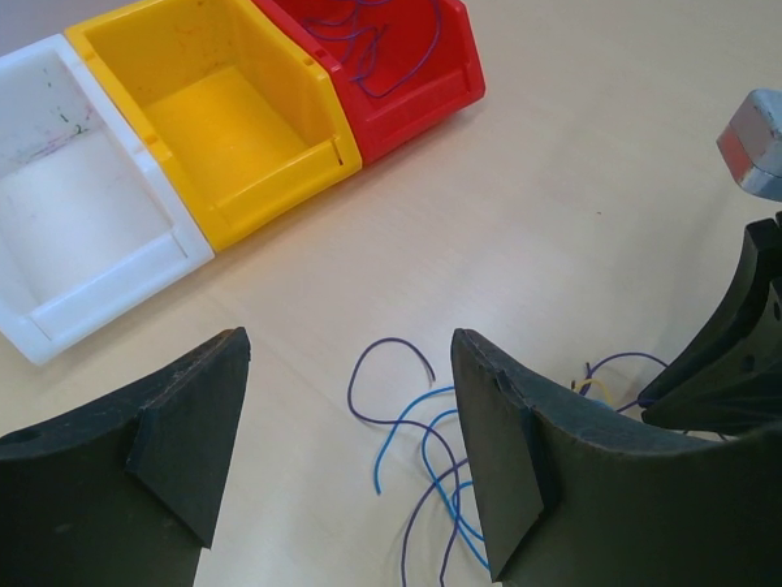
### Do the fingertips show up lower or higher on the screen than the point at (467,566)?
The fingertips are higher in the frame.

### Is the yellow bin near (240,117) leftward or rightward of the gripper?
Left for the yellow bin near (240,117).

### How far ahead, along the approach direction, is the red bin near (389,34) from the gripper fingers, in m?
Close to 0.351 metres.

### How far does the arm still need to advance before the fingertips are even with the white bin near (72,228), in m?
Roughly 0.175 metres ahead of the tips.

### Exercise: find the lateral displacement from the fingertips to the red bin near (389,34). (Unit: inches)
From here, 1.0 inches to the right.

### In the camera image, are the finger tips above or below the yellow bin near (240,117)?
In the camera image, the finger tips are below the yellow bin near (240,117).

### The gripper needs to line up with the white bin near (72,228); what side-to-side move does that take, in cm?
Roughly 20.5 centimetres to the left for the white bin near (72,228).

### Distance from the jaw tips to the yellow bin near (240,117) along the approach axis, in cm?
The yellow bin near (240,117): 27.9 centimetres.

